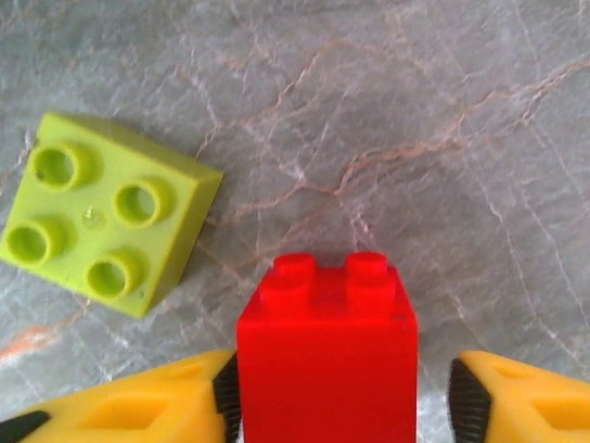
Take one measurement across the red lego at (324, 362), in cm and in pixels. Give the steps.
Actual size ≈ 3.1 cm
Edges: (238, 362), (417, 362)
Apparent size = 417 - 238 = 179 px
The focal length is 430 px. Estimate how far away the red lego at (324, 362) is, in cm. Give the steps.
Depth = focal length · actual size / apparent size = 430 · 3.1 / 179 = 7.4 cm
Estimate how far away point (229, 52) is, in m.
0.095
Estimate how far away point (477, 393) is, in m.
0.077
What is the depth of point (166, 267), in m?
0.087
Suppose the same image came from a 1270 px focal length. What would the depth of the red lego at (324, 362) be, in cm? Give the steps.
Depth = focal length · actual size / apparent size = 1270 · 3.1 / 179 = 22.0 cm
